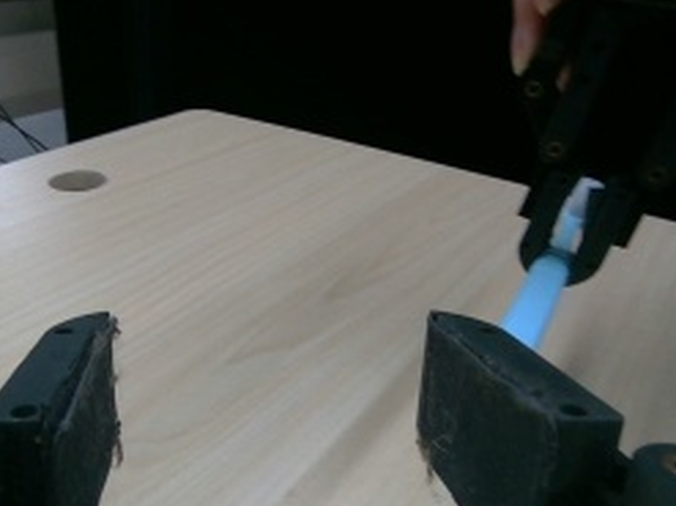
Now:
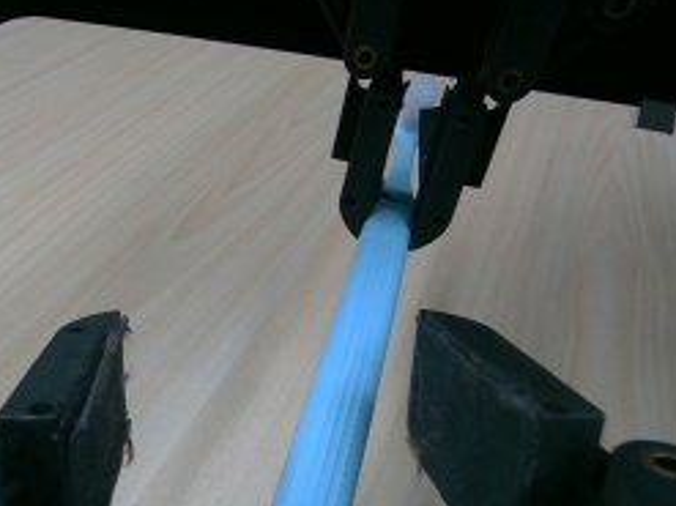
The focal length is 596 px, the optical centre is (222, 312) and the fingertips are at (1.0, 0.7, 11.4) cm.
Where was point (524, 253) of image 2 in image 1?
[644, 352]
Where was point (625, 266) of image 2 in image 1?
out of view
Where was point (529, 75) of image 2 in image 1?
[671, 172]
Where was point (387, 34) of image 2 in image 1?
[571, 137]
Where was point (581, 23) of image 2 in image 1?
out of view
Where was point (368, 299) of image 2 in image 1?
[529, 313]
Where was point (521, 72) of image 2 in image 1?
[665, 169]
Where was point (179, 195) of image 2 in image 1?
[331, 265]
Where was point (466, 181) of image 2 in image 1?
[615, 241]
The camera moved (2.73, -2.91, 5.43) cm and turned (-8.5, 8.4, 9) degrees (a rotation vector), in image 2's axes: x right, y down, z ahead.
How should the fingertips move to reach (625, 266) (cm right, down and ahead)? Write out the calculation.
In image 1: out of view, so can't triangulate
Depth by eye ≈ 27.6 cm
Right of the camera ≈ 18.9 cm
Down from the camera ≈ -2.1 cm
Offset = (right, down, depth) − fingertips = (18.9, -2.1, 27.6) − (1.0, 0.7, 11.4) = (17.9, -2.8, 16.2) cm
Between the fingers? no
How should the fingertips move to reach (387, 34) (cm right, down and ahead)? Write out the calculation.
In image 1: (571, 137)
Lens distortion: too large to triangulate
Depth by eye ≈ 13.6 cm
Right of the camera = (x − centre x) × depth ÷ focal length = (387 − 222) × 13.6 ÷ 596 = 3.8 cm
Down from the camera = (y − centre y) × depth ÷ focal length = (34 − 312) × 13.6 ÷ 596 = -6.3 cm
Offset = (right, down, depth) − fingertips = (3.8, -6.3, 13.6) − (1.0, 0.7, 11.4) = (2.8, -7.0, 2.2) cm
Between the fingers? no
